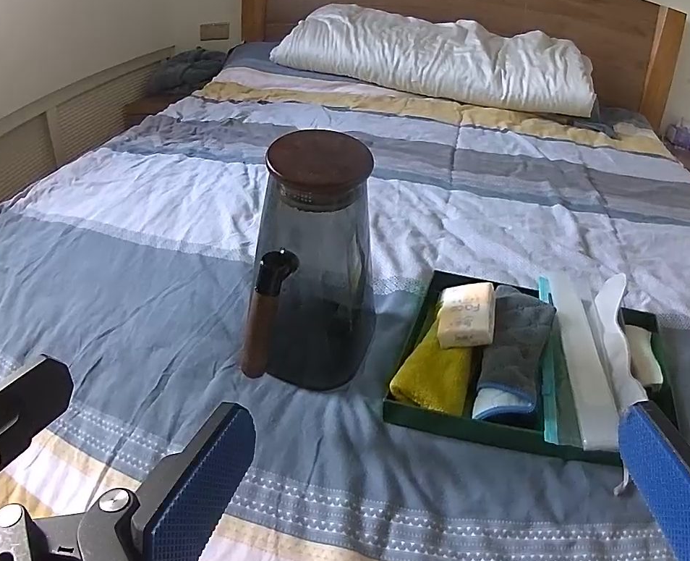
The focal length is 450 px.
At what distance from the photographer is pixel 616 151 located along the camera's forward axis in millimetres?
1047

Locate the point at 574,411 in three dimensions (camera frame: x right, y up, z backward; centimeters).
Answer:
(20.7, -12.3, -36.2)

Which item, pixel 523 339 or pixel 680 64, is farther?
pixel 680 64

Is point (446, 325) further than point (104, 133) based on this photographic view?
No

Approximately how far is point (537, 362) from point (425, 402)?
0.119 metres

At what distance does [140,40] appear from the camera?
1702mm

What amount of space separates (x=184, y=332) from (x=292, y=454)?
0.209 metres

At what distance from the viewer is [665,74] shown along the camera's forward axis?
1295mm

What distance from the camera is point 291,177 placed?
0.328m

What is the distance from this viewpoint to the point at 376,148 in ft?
3.225

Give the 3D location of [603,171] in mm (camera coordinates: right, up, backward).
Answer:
(606, 266, -916)

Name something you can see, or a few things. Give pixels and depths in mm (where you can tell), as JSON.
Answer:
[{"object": "beige tissue pack", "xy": [466, 314], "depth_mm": 434}, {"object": "long white packet", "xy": [586, 361], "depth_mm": 403}, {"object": "smoky glass jar", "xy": [317, 275]}, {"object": "folded yellow cloth", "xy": [433, 373], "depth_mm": 419}, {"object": "dark green tray", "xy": [488, 428], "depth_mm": 373}]

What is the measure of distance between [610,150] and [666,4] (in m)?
0.929

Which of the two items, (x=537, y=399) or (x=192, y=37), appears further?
(x=192, y=37)

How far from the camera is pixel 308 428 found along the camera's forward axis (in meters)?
0.409

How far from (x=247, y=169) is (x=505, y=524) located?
0.796m

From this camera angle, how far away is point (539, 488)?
0.338 metres

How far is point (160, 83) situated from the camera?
179.0cm
